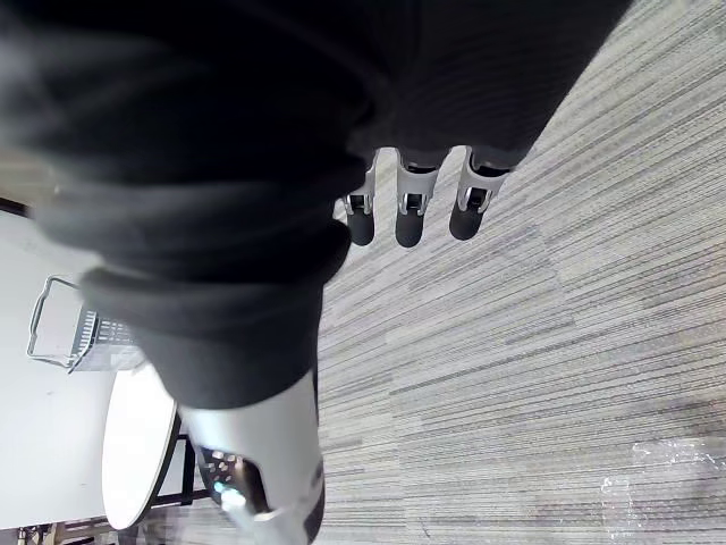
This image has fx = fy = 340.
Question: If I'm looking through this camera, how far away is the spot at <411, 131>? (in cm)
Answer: Measured from the camera, the spot at <411, 131> is 8.6 cm away.

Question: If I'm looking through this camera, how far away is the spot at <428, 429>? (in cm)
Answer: Measured from the camera, the spot at <428, 429> is 68.7 cm away.

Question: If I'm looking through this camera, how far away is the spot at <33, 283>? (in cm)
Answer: Measured from the camera, the spot at <33, 283> is 132.8 cm away.

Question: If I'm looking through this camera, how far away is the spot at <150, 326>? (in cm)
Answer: Measured from the camera, the spot at <150, 326> is 6.2 cm away.

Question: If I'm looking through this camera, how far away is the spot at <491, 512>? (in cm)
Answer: Measured from the camera, the spot at <491, 512> is 57.0 cm away.

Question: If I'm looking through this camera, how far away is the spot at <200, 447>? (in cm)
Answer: Measured from the camera, the spot at <200, 447> is 7.3 cm away.

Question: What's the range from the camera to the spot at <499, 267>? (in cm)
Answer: From the lens, the spot at <499, 267> is about 63.7 cm away.

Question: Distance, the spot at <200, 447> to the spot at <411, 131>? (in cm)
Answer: The 3D distance between the spot at <200, 447> and the spot at <411, 131> comes to 8.8 cm.

